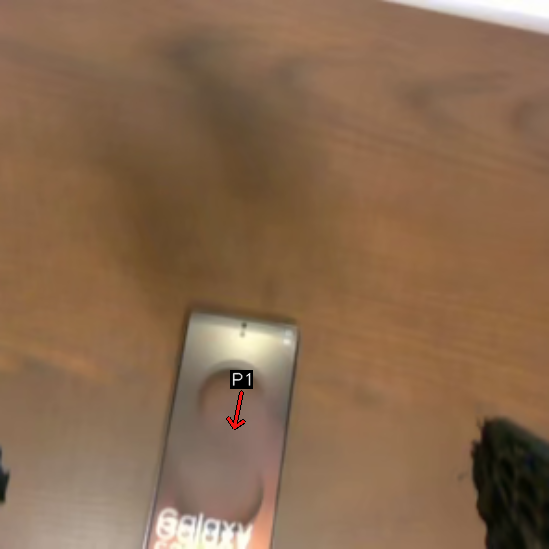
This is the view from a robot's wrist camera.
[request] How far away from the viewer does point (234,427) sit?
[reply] That's 32.0 cm.
